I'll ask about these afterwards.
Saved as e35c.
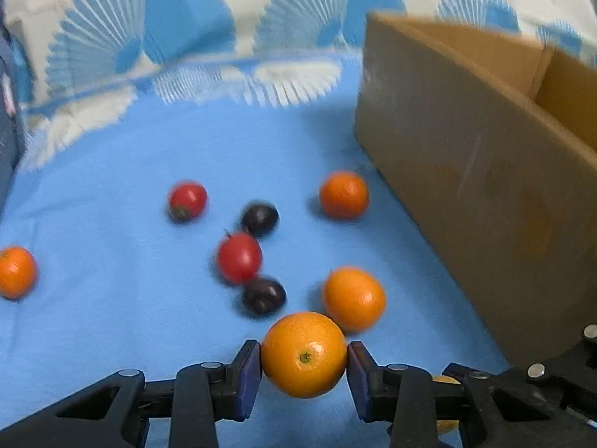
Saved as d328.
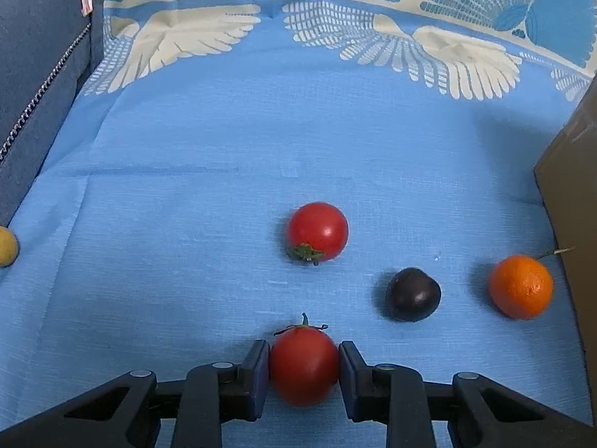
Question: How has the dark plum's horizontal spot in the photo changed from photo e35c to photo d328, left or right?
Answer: Right

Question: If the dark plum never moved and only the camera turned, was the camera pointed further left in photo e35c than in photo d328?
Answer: No

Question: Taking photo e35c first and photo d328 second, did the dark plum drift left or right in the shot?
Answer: Right

